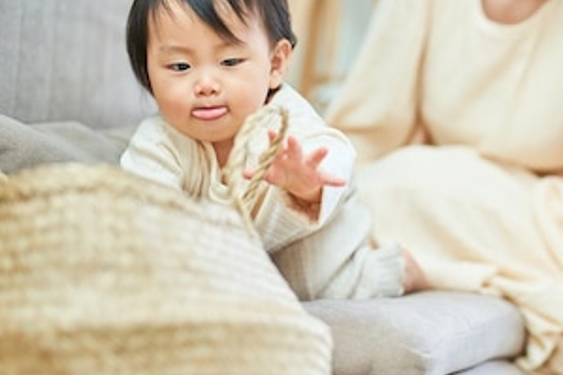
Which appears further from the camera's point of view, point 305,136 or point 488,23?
point 488,23

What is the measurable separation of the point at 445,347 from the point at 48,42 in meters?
0.72

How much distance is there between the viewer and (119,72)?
6.10ft

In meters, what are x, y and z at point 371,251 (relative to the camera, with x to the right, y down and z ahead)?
(0.12, 0.09, 1.55)

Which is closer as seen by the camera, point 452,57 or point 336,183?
point 336,183

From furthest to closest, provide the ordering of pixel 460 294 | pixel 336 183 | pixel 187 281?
pixel 460 294, pixel 336 183, pixel 187 281

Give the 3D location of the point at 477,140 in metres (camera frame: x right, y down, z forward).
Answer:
(0.35, -0.08, 2.01)

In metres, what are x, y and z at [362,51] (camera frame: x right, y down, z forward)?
(0.15, -0.25, 2.08)

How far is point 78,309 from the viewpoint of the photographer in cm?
89

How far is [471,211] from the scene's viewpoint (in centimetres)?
184

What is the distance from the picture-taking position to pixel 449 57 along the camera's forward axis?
79.1 inches

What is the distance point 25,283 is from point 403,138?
125cm

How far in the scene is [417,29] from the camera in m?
2.04

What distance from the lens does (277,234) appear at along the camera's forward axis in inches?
50.9

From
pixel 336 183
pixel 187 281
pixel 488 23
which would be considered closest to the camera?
pixel 187 281

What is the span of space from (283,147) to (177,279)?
28 cm

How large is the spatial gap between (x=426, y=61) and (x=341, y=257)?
27.9 inches

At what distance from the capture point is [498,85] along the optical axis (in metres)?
1.98

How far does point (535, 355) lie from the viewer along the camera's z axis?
1.77 metres

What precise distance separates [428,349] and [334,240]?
226 mm

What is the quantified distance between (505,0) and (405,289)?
23.8 inches

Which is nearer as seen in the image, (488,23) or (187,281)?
(187,281)

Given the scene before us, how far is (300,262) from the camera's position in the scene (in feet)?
4.60
